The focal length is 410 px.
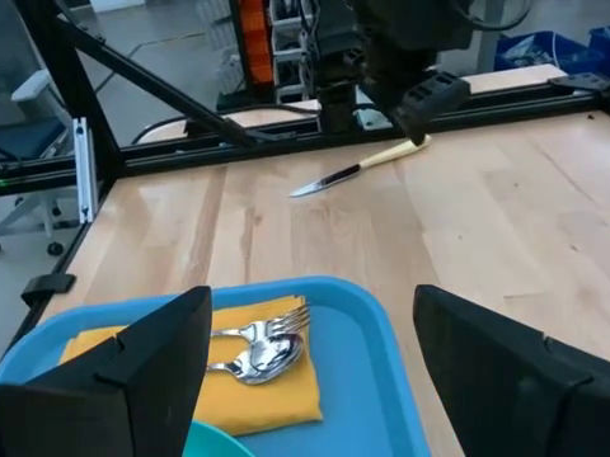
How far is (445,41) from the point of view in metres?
0.348

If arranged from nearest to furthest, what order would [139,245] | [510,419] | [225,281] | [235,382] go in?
[510,419] < [235,382] < [225,281] < [139,245]

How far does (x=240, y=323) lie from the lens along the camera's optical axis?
372mm

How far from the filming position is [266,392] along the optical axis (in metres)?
0.317

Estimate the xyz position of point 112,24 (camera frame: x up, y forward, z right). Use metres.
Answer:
(2.502, 4.841, -2.362)

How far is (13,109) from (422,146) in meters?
2.084

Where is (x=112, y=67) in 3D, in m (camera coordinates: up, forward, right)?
(0.215, 0.528, -0.257)

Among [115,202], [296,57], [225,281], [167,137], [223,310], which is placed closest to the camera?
[223,310]

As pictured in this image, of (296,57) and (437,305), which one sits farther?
(296,57)

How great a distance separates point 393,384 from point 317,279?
0.119 metres

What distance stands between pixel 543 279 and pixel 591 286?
0.118 ft

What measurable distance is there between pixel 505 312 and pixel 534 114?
14.30 inches

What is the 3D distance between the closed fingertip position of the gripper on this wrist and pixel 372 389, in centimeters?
24.2

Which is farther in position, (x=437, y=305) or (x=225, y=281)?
(x=225, y=281)

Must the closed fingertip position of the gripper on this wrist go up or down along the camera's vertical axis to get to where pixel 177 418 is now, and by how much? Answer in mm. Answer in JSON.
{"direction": "down", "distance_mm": 19}

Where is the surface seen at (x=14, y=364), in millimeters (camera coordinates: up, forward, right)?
(-125, 353, -266)

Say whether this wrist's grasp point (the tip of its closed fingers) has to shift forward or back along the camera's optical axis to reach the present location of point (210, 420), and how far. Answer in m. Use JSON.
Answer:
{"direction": "forward", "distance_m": 0.195}

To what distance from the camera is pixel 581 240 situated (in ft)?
1.372

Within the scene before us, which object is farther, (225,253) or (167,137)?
(167,137)

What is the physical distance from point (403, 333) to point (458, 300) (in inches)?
10.89

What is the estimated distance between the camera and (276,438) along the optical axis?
0.983ft

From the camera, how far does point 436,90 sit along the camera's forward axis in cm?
38.2

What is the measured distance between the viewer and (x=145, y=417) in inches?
2.51

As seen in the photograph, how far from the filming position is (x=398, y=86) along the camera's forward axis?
410 millimetres

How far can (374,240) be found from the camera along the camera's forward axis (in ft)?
1.488

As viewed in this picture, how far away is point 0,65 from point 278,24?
4.305ft

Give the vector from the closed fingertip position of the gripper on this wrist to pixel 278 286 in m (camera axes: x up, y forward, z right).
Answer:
(-0.036, 0.278, -0.027)
